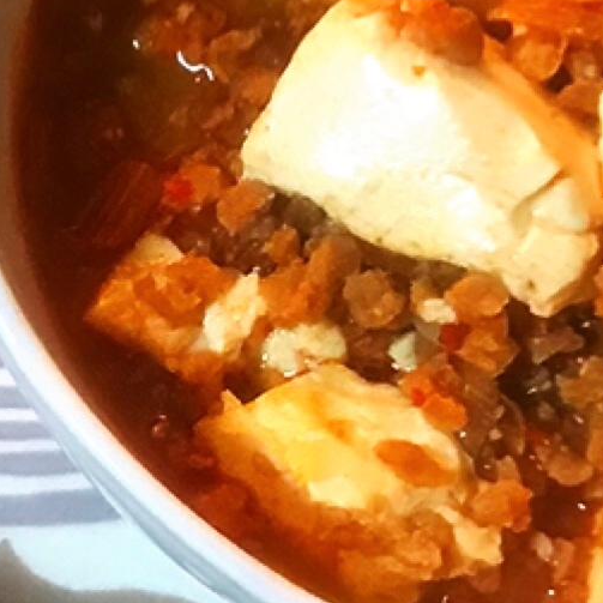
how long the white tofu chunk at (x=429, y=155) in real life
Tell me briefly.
About 4.8 centimetres, I think.
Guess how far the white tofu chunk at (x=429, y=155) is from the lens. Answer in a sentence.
I'd say 36.5 centimetres.
